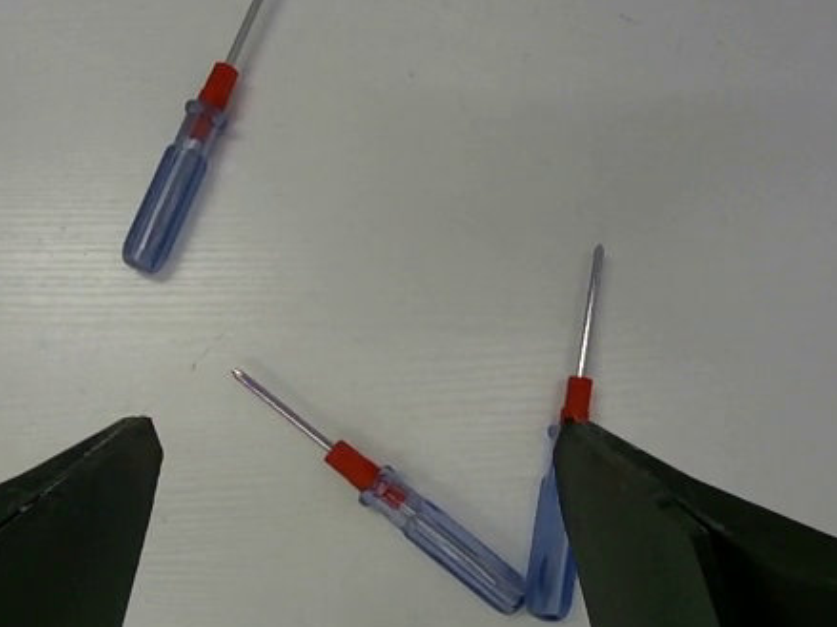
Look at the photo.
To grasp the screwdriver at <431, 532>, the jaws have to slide right.
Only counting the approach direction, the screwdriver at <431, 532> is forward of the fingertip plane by 6.0 cm.
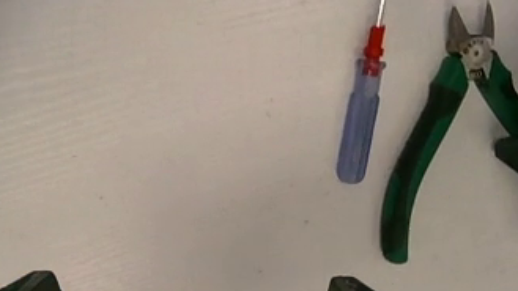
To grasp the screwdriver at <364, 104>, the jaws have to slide right.
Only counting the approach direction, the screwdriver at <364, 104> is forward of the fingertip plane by 17.9 cm.
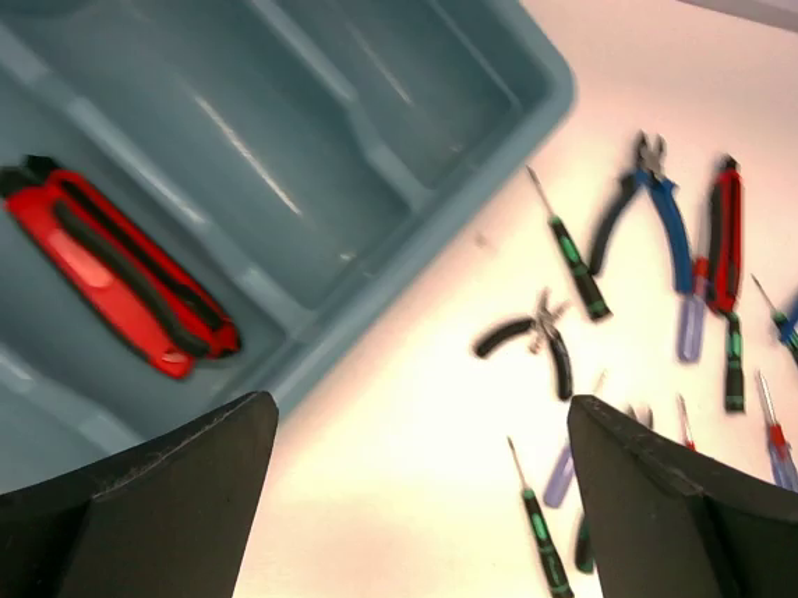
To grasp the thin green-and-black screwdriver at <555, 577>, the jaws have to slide right.
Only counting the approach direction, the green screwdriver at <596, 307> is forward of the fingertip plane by 24.3 cm.
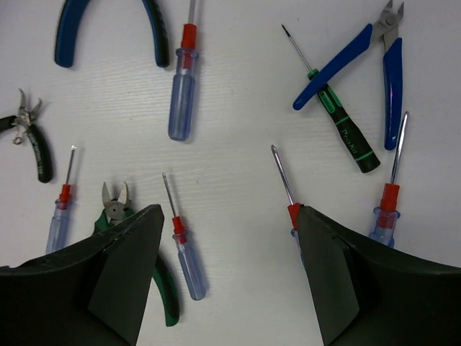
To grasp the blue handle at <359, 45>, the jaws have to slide right.
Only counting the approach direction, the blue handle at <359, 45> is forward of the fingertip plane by 14.3 cm.
